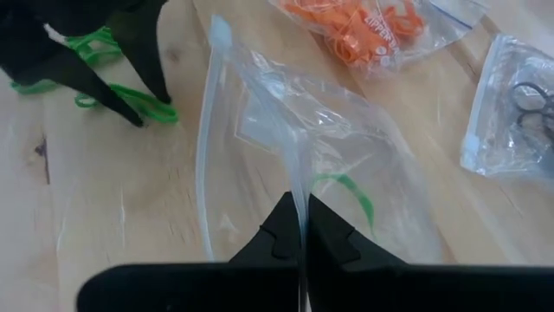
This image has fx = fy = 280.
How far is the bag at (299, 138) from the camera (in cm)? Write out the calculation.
Actual span: about 15.2 cm
Edges: (199, 138), (403, 140)
Apparent span = sqrt((403 - 199)^2 + (140 - 138)^2) = 204 px
Depth = focal length * actual span / apparent span = 280 * 15.2 / 204 = 20.9 cm
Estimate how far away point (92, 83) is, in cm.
16.4
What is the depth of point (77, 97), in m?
0.209
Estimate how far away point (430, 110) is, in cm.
22.4
